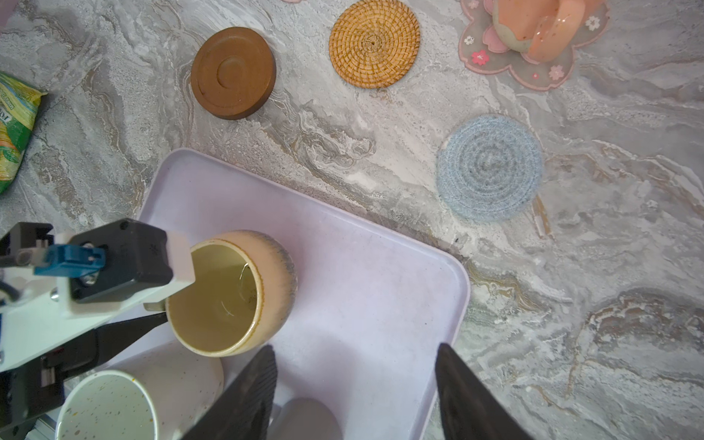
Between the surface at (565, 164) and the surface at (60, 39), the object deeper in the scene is the surface at (60, 39).
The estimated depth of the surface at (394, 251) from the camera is 0.27 m.
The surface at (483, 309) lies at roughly 0.26 m from the camera.
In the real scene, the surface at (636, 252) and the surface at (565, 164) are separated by 0.10 m, point to point.
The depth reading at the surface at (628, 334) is 0.24 m.
